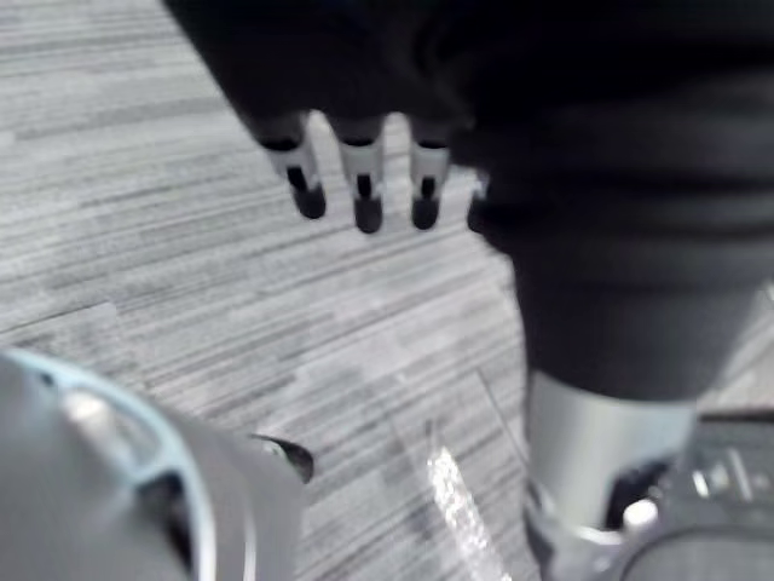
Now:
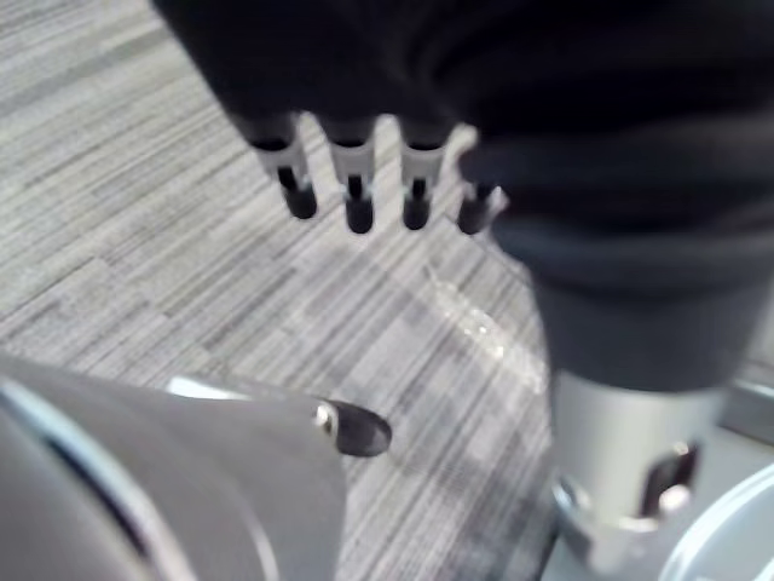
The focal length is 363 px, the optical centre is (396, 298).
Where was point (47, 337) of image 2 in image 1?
hidden
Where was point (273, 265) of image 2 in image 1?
[277, 366]
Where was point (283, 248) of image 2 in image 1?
[295, 351]
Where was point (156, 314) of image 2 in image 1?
[137, 380]
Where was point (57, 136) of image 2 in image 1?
[136, 164]
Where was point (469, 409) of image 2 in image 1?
out of view
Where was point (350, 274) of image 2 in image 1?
[348, 403]
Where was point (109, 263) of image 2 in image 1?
[119, 311]
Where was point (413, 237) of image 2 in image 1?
[431, 384]
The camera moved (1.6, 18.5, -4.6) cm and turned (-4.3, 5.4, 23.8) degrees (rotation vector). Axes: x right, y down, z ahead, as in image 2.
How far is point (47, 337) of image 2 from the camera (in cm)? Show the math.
In image 1: hidden, so can't triangulate
Depth ≈ 44.4 cm
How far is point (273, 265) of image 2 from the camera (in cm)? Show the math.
In image 1: (277, 366)
Lens distortion: small
With the camera's turn undone = (277, 366) rotated by (4.3, -5.4, -23.8) degrees = (274, 390)
Disparity in y = 390 − 265 = 125 px
Pixels from centre = 390 − 298 = 92 px
Depth = (focal length × move down − pixels from centre × move ahead) ÷ disparity = (363 × 18.5 − 92 × (-4.6)) ÷ 125 = (6715.5 − (-423.2)) ÷ 125 = 7138.7 ÷ 125 = 57.1 cm
